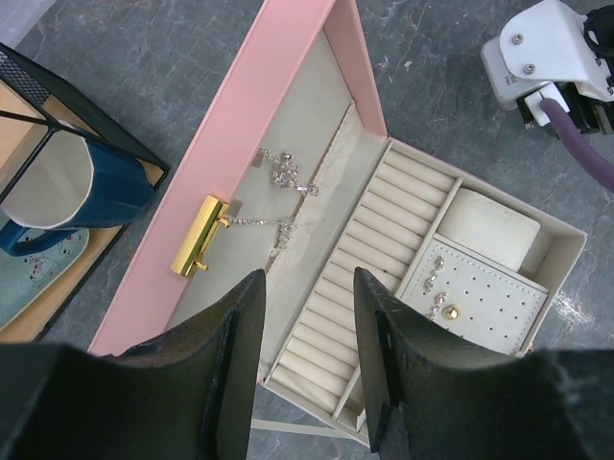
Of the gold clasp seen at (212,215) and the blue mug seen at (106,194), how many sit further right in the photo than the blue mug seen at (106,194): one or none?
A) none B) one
B
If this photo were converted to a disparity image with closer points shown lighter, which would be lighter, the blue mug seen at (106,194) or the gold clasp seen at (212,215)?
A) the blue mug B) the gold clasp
B
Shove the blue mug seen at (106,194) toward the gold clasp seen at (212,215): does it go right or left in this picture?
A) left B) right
B
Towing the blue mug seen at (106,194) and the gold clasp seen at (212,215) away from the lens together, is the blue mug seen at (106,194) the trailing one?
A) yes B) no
B
